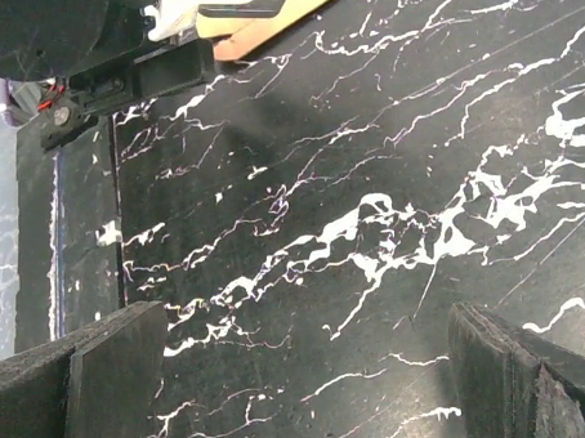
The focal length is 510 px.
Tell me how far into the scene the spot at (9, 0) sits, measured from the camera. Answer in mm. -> I'd say 164 millimetres.
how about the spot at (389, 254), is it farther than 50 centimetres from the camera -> No
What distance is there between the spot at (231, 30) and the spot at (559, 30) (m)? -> I'd say 0.248 metres.
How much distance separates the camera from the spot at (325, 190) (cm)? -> Maybe 32.7 centimetres.
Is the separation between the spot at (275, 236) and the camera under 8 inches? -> No
